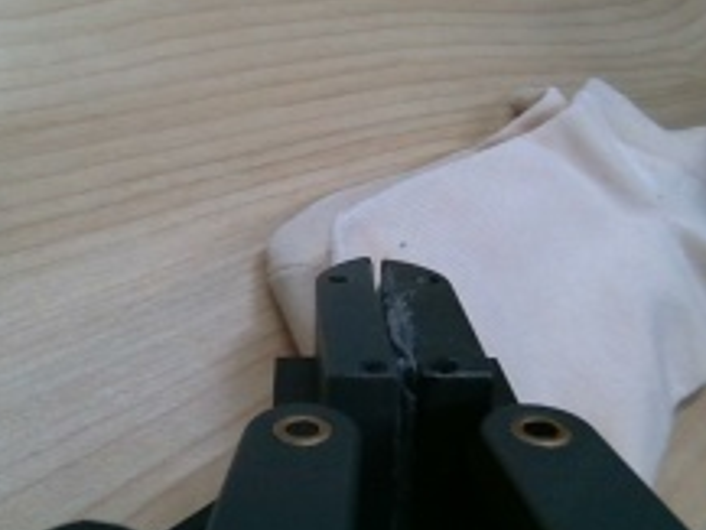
Would you say the spot at pixel (174, 95) or the spot at pixel (125, 349) is farther from the camera?
a. the spot at pixel (125, 349)
b. the spot at pixel (174, 95)
b. the spot at pixel (174, 95)
Distance of the sock at pixel (574, 261) from the lens?
a. 17 centimeters
b. 8 centimeters
a. 17 centimeters
How far is the spot at pixel (535, 37) from me, looking through this camera?
a. 13 centimeters
b. 27 centimeters
c. 10 centimeters
d. 19 centimeters
b. 27 centimeters
